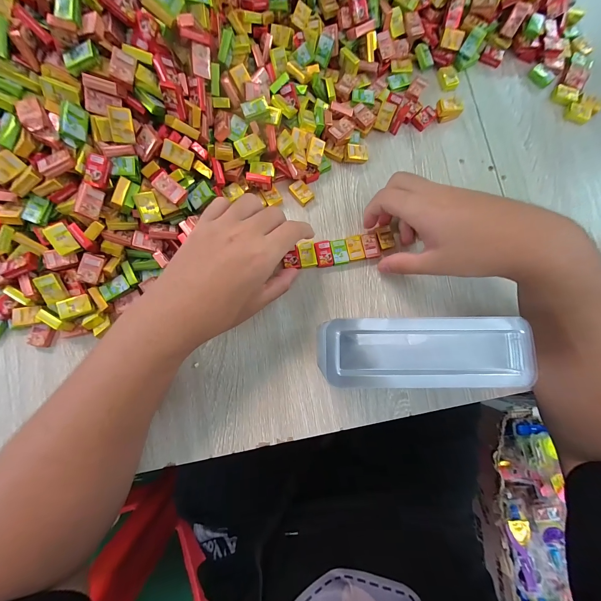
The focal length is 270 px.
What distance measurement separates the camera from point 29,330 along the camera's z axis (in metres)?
0.26

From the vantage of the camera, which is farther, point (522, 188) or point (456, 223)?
point (522, 188)

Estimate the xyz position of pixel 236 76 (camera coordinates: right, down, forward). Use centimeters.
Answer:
(-6.3, -22.1, 26.4)

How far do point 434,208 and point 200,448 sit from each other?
299 mm

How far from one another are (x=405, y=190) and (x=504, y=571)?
32.01 inches

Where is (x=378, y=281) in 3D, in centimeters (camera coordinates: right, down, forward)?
(8.3, -2.0, 28.4)

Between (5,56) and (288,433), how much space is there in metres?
0.39

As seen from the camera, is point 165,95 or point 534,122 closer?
point 165,95

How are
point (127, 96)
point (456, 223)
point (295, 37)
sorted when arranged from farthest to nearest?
point (295, 37) → point (127, 96) → point (456, 223)

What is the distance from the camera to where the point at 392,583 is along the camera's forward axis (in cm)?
28.7

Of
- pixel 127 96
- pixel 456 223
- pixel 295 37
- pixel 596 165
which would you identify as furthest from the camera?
pixel 596 165

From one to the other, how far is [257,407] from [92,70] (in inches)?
12.77

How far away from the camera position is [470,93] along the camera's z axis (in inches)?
12.76

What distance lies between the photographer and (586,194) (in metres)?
0.32

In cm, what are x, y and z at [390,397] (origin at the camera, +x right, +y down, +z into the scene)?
(9.1, 9.7, 26.8)

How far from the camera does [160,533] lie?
22.64 inches

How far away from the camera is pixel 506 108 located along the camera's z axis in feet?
1.06

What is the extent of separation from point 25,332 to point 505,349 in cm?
42.0

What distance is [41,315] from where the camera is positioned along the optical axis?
0.803ft

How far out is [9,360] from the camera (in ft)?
0.86

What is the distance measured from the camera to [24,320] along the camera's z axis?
25.3cm

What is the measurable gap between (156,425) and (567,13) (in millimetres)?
680

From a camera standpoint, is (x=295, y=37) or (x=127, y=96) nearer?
(x=127, y=96)
